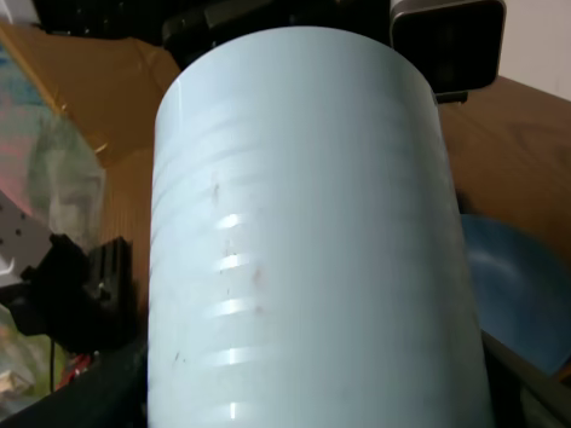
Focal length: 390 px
Pixel (334, 67) lies at roughly 3.0 inches from the camera.
From where the picture was taken, pixel (472, 183) is about 20.4 inches away.
Relative to the camera, pixel (305, 99) sits at a depth of 2.9 inches.
Between pixel (538, 218) and pixel (19, 59), the distance is 37.4 inches.
Measured from the camera, the farther of pixel (538, 218) and pixel (289, 129) is pixel (538, 218).
Comparing how far pixel (491, 174) and pixel (19, 59) are from the camera, the nearer is pixel (491, 174).
